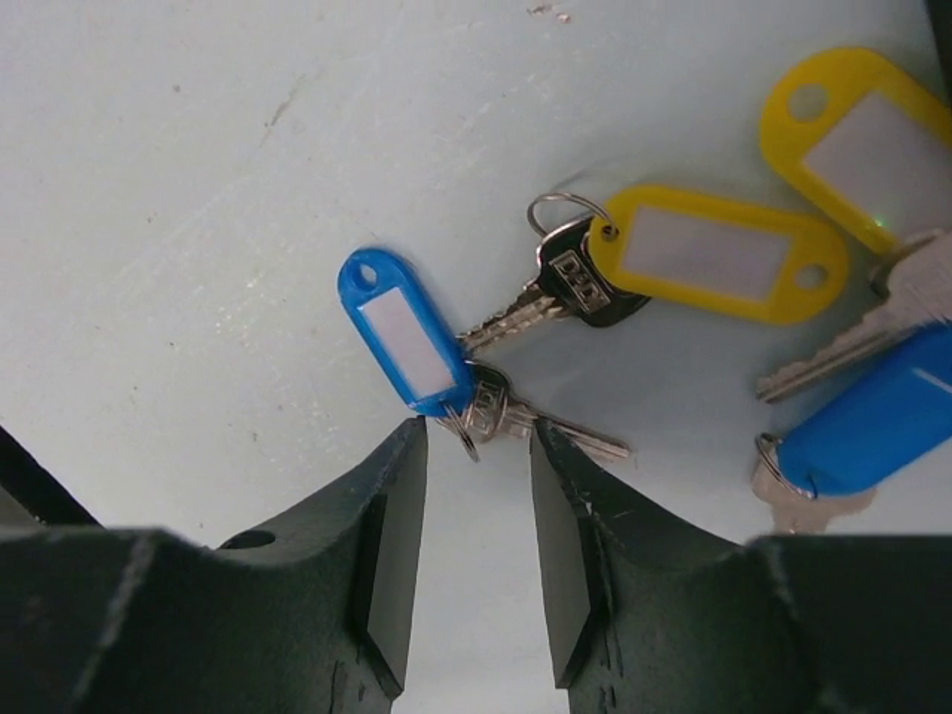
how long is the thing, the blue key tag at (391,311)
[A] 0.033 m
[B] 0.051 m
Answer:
B
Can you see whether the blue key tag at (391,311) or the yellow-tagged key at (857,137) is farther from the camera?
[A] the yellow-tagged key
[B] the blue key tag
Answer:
B
